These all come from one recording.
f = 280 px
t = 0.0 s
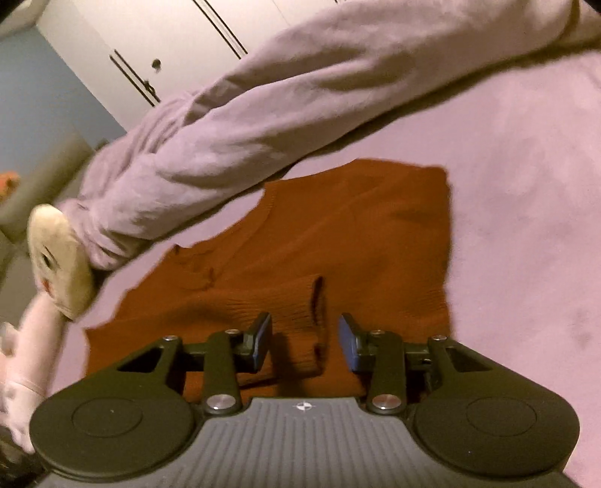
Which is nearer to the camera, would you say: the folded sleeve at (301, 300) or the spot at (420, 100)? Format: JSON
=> {"estimate": "folded sleeve at (301, 300)"}
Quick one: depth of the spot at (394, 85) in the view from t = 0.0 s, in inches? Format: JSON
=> {"estimate_in": 10.3}
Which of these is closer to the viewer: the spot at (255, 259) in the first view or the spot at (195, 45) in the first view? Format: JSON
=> {"estimate": "spot at (255, 259) in the first view"}
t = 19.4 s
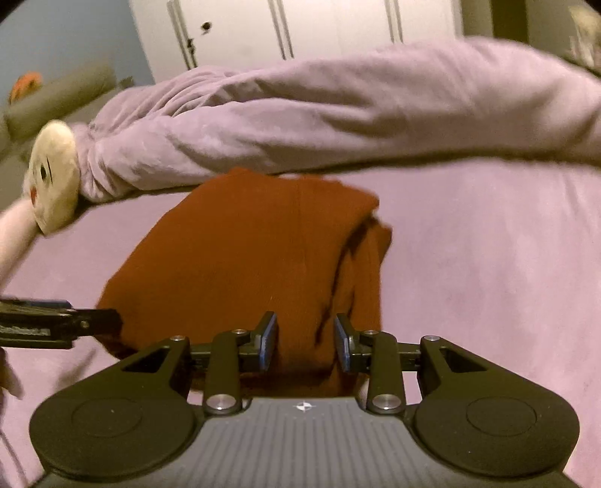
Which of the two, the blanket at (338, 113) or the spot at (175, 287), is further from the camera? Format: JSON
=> {"estimate": "blanket at (338, 113)"}
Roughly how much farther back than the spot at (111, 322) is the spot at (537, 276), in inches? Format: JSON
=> {"estimate_in": 1.4}
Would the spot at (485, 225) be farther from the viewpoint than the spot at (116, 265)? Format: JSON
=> {"estimate": false}
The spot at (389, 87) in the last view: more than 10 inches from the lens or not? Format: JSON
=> {"estimate": true}
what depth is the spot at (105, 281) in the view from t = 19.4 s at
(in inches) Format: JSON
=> {"estimate_in": 12.6}
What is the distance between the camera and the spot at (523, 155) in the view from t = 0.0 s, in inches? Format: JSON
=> {"estimate_in": 6.5}
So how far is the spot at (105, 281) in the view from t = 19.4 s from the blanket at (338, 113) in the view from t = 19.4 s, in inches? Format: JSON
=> {"estimate_in": 15.7}
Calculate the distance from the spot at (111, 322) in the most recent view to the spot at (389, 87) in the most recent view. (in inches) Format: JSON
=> {"estimate_in": 15.2}
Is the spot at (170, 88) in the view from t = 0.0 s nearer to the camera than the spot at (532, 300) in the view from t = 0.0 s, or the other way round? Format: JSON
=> {"estimate": "spot at (532, 300) in the view from t = 0.0 s"}
